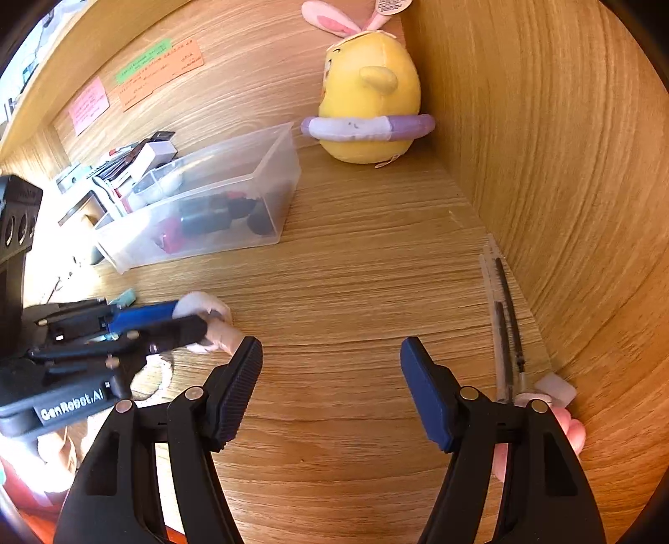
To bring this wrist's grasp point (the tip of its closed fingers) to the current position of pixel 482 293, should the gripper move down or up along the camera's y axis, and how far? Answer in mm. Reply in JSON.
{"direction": "up", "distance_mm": 26}

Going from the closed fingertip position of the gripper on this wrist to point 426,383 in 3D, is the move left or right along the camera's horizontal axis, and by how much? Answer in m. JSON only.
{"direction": "right", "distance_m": 0.032}

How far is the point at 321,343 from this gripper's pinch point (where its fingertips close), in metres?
0.029

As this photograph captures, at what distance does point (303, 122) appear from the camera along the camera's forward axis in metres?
0.264

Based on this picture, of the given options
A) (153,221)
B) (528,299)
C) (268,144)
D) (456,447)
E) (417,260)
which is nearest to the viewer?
(456,447)

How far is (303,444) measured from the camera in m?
0.115

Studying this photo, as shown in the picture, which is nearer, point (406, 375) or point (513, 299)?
point (406, 375)

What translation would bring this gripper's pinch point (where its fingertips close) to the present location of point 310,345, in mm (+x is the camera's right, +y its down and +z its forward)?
(-14, 6, 29)

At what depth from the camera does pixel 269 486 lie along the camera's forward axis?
0.100 m

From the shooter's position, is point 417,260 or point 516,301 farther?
point 417,260

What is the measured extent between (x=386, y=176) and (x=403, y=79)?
0.120 metres

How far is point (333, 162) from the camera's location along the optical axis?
0.339m

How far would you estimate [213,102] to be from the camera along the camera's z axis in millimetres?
338

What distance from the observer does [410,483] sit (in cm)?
9.0

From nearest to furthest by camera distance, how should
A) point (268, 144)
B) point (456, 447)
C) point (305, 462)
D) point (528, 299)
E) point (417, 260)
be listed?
point (456, 447), point (305, 462), point (528, 299), point (417, 260), point (268, 144)

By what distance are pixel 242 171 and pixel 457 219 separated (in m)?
0.287

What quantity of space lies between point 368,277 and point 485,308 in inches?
3.38

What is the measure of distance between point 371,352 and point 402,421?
4.6cm

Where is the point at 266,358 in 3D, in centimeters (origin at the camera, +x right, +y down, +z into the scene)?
(-4.1, 5.2, 15.7)

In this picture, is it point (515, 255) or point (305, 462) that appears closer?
point (305, 462)

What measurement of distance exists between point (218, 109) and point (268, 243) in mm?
315

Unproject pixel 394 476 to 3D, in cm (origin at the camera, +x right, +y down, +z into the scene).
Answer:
(3.1, 9.6, 9.4)

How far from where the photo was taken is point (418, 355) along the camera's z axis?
94mm

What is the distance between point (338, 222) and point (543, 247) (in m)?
0.176

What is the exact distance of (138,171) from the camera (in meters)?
0.345

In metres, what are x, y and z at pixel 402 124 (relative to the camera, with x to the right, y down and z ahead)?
(0.071, -0.149, 0.214)

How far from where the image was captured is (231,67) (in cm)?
29.4
